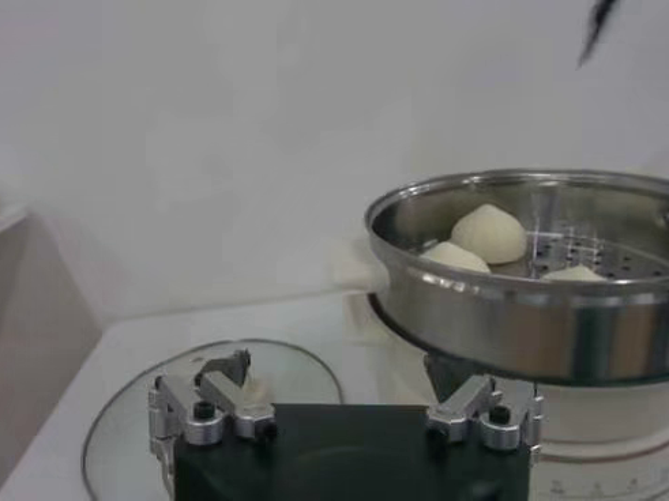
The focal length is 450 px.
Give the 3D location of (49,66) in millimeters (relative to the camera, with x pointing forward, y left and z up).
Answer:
(584, 381, 246)

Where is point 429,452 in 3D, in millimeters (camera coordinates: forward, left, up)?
(140, -30, -63)

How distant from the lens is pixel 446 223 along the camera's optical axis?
500 mm

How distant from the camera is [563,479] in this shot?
329 mm

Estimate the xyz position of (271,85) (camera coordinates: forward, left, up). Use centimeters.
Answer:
(61.9, 8.7, 22.9)

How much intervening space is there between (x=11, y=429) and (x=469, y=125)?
96.6cm

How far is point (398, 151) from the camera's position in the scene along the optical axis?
67.1 centimetres

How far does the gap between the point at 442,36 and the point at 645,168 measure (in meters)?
0.40

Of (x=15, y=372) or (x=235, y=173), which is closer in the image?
(x=235, y=173)

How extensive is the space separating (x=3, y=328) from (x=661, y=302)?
35.02 inches

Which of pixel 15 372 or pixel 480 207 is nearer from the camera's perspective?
pixel 480 207

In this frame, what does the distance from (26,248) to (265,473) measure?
723 millimetres

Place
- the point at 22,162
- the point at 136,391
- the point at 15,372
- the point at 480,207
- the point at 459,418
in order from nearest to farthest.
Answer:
the point at 459,418
the point at 480,207
the point at 136,391
the point at 22,162
the point at 15,372

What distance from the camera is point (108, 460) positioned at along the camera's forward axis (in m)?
0.45

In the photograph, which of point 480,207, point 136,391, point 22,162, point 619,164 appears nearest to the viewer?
point 480,207

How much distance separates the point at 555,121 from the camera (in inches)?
26.49

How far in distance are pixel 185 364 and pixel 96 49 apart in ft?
1.42

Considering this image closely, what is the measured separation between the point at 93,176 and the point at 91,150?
0.04m

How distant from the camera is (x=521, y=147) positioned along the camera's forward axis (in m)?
0.69

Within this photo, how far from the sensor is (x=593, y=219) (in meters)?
0.48

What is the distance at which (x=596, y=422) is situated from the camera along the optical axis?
1.020 ft

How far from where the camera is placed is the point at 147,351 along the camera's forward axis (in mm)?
631
